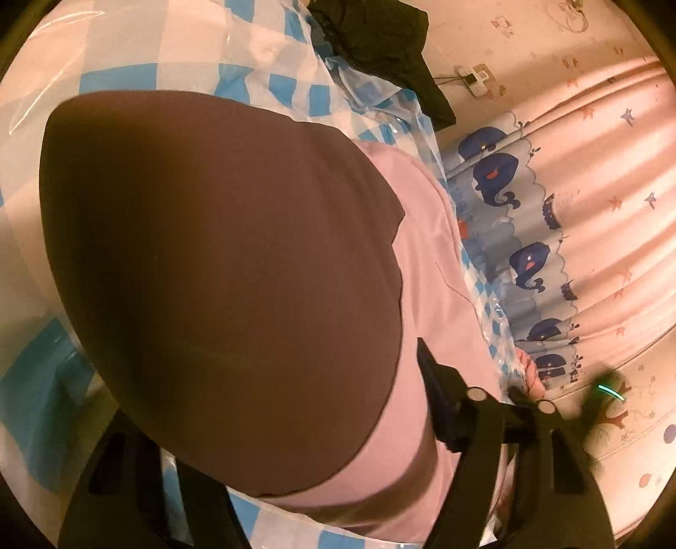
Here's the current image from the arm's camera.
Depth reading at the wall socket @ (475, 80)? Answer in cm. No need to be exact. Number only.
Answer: 75
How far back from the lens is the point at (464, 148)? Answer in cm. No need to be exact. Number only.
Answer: 79
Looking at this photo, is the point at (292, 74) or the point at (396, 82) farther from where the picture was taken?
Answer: point at (396, 82)
